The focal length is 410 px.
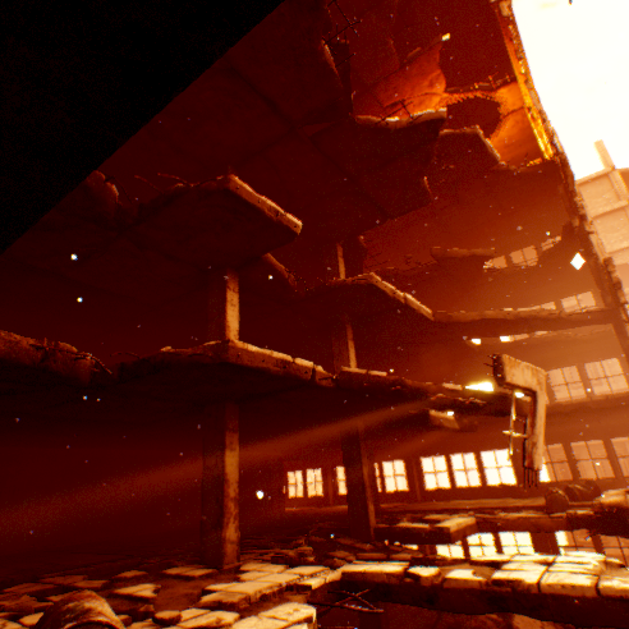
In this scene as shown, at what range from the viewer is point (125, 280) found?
9.40 metres

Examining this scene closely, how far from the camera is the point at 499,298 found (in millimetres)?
20063

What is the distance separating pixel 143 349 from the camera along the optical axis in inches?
545

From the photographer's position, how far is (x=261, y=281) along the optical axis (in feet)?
32.5

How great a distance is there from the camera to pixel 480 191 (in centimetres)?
1635

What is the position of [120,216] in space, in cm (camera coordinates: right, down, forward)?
(-353, -179, 733)

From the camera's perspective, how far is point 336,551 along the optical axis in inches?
372

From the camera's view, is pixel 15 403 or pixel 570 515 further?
pixel 570 515

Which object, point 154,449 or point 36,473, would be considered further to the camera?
point 154,449

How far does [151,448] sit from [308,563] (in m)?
9.86

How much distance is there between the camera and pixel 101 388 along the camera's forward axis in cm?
658

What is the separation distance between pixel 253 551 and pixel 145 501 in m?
7.47

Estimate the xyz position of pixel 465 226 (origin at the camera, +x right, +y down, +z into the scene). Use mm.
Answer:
(7166, -4178, 19360)

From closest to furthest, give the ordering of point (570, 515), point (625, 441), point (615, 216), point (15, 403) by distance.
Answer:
point (15, 403) < point (570, 515) < point (625, 441) < point (615, 216)

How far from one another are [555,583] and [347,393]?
428cm

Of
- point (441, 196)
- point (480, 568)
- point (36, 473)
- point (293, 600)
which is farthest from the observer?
point (441, 196)

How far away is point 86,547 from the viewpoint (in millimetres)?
10716

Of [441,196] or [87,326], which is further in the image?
[441,196]

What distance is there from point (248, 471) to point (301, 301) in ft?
33.9

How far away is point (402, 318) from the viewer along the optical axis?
13.2m

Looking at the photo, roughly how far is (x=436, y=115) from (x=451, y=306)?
1228 cm

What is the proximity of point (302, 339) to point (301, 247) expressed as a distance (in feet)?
10.6

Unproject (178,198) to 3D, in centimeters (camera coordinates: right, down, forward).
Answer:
(-235, -201, 696)
